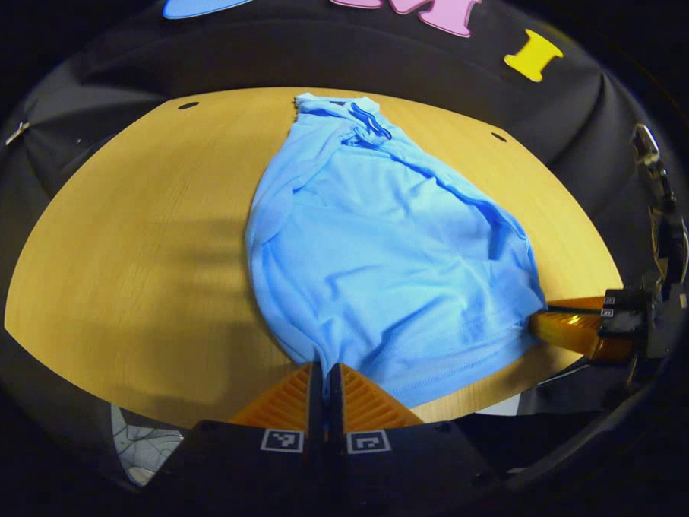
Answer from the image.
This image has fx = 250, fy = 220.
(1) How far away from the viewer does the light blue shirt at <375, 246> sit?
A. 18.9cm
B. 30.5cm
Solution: A. 18.9cm
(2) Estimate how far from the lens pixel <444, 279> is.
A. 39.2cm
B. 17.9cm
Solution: B. 17.9cm
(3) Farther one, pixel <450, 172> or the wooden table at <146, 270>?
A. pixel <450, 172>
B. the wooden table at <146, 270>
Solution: A. pixel <450, 172>
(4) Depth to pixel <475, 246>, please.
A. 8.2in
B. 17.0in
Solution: A. 8.2in
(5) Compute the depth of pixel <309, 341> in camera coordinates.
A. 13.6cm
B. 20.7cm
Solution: A. 13.6cm
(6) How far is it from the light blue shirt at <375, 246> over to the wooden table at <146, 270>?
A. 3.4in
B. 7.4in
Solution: B. 7.4in
